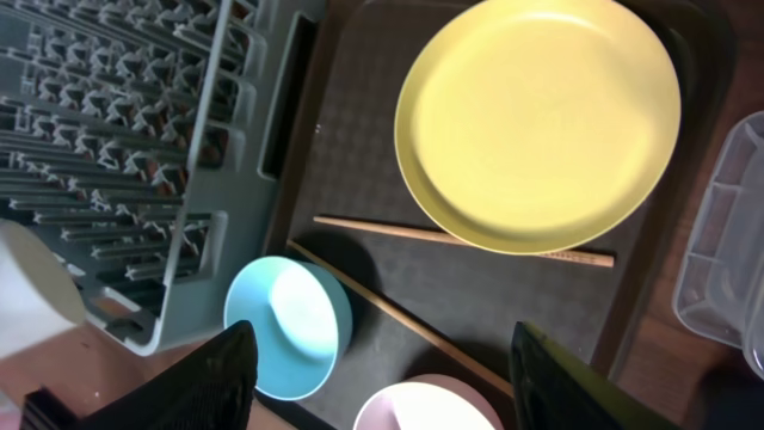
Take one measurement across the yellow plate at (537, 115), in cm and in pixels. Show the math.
True size ≈ 18.5 cm
Opposite edges: (395, 127), (678, 127)
Apparent size = 678 - 395 = 283 px
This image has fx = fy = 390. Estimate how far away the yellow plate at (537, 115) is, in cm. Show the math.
Distance from the camera = focal length * true size / apparent size = 390 * 18.5 / 283 = 25.5 cm
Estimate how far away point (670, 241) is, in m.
0.248
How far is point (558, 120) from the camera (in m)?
0.274
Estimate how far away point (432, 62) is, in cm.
30.3
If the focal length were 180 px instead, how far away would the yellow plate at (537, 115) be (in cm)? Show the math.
Distance from the camera = focal length * true size / apparent size = 180 * 18.5 / 283 = 11.8 cm
